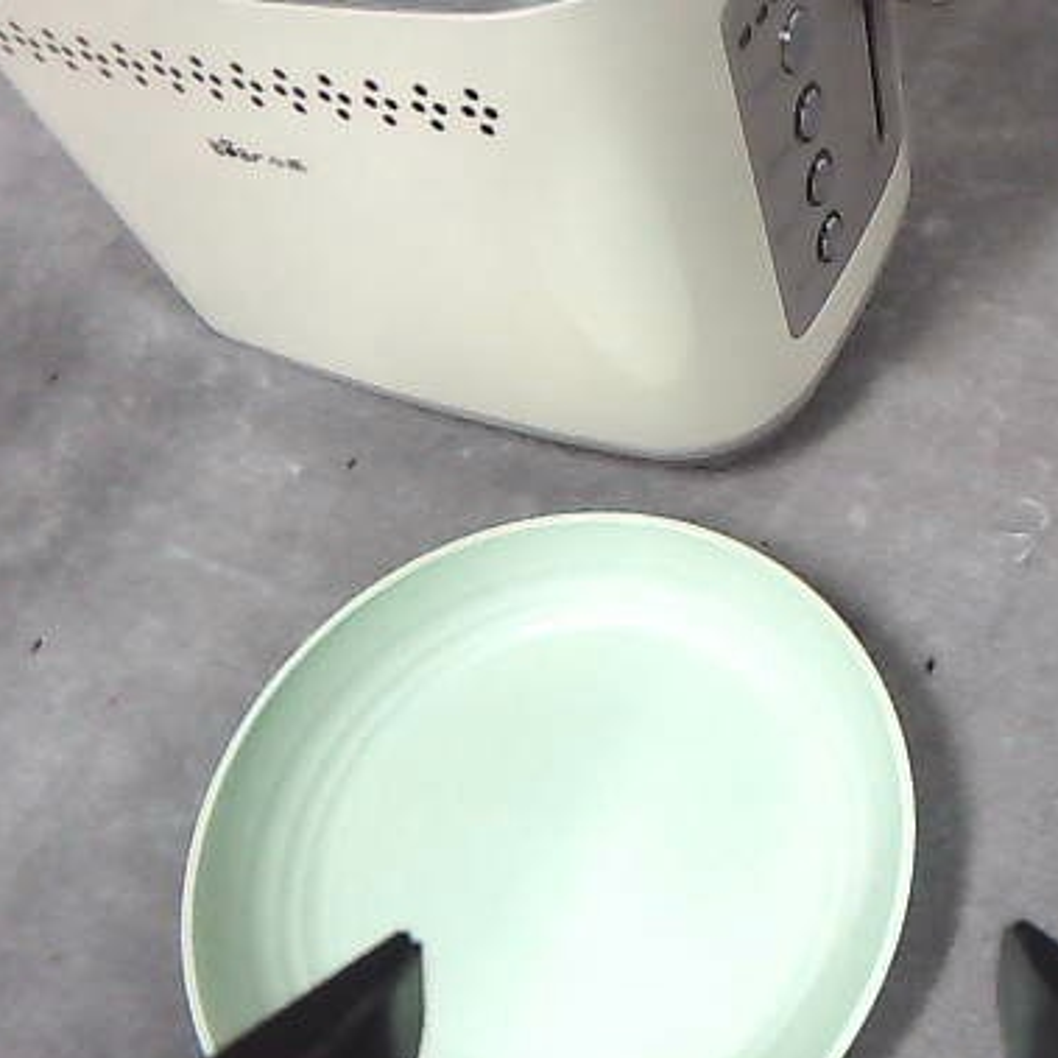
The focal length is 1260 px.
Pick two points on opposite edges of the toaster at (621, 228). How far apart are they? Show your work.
True size ≈ 24.1 cm
Opposite edges: (132, 228), (894, 228)
Size in pixels = 894 - 132 = 762 px
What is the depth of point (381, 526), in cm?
42.2
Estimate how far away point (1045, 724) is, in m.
0.342
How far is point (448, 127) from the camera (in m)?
0.287
